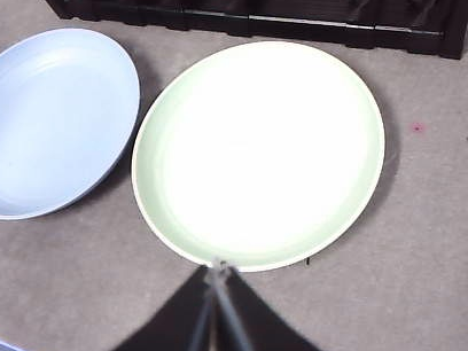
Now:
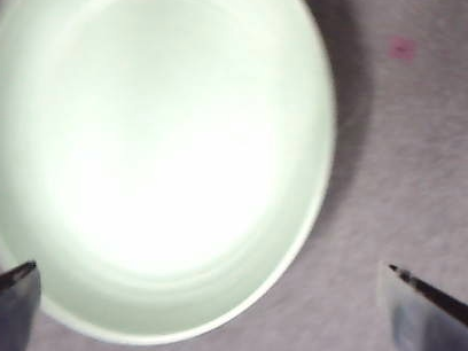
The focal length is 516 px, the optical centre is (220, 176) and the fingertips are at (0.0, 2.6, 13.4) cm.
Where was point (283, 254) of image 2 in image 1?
[339, 227]
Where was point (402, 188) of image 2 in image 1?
[417, 199]
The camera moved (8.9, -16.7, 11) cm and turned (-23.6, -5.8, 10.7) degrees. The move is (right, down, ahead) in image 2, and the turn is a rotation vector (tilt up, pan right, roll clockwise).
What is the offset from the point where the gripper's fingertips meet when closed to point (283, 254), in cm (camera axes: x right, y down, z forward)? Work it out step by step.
In image 1: (339, 227)
Lens distortion: small
With the camera's turn undone = (339, 227) rotated by (23.6, 5.8, -10.7) degrees = (391, -23)
Parallax in y = -23 − 254 = -277 px
Pixels from centre = -23 − 176 = -199 px
Depth = (focal length × move down − pixels from centre × move ahead) ÷ parallax = (516 × (-16.7) − (-199) × 11) ÷ (-277) = (-8617.2 − (-2189)) ÷ (-277) = -6428.2 ÷ (-277) = 23.2 cm
Right of the camera = (x − centre x) × depth ÷ focal length = (283 − 220) × 23.2 ÷ 516 = 2.8 cm
Down from the camera = (y − centre y) × depth ÷ focal length = (254 − 176) × 23.2 ÷ 516 = 3.5 cm
Offset = (right, down, depth) − fingertips = (2.8, 3.5, 23.2) − (0.0, 2.6, 13.4) = (2.8, 0.9, 9.8) cm
Between the fingers? no
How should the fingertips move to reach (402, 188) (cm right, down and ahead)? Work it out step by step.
In image 1: (417, 199)
Lens distortion: small
With the camera's turn undone = (417, 199) rotated by (23.6, 5.8, -10.7) degrees = (480, -75)
Parallax in y = -75 − 188 = -263 px
Pixels from centre = -75 − 176 = -251 px
Depth = (focal length × move down − pixels from centre × move ahead) ÷ parallax = (516 × (-16.7) − (-251) × 11) ÷ (-263) = (-8617.2 − (-2761)) ÷ (-263) = -5856.2 ÷ (-263) = 22.3 cm
Right of the camera = (x − centre x) × depth ÷ focal length = (402 − 220) × 22.3 ÷ 516 = 7.9 cm
Down from the camera = (y − centre y) × depth ÷ focal length = (188 − 176) × 22.3 ÷ 516 = 0.5 cm
Offset = (right, down, depth) − fingertips = (7.9, 0.5, 22.3) − (0.0, 2.6, 13.4) = (7.9, -2.1, 8.9) cm
Between the fingers? no
